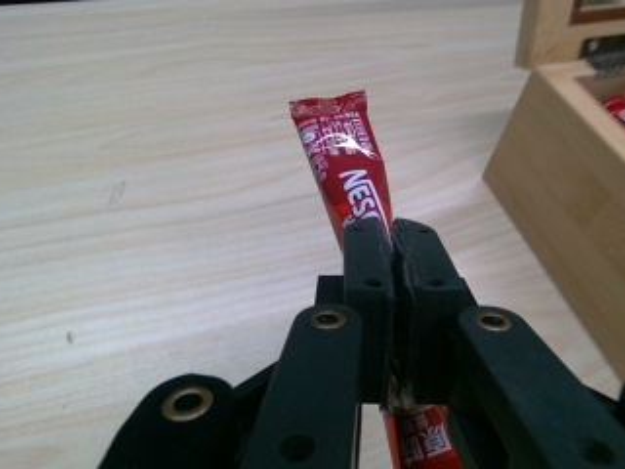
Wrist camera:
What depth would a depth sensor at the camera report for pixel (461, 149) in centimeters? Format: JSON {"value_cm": 26}
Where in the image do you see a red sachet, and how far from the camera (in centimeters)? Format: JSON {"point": [348, 163], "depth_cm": 13}
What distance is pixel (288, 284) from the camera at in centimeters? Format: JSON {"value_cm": 20}
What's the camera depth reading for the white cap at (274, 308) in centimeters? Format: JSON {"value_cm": null}
